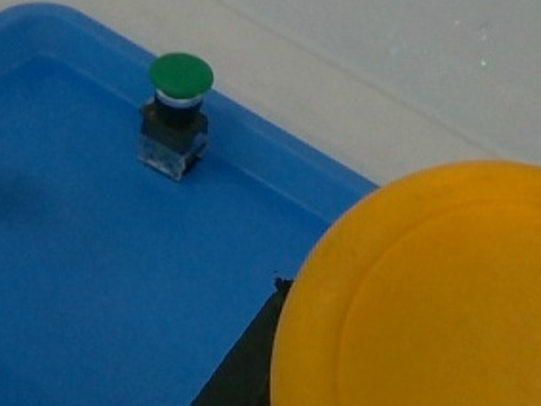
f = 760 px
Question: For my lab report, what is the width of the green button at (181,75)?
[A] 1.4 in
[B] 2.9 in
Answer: A

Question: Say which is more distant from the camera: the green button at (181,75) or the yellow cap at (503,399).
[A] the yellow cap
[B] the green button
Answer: B

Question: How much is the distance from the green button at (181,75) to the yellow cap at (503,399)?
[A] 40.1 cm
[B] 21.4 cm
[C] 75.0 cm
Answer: A

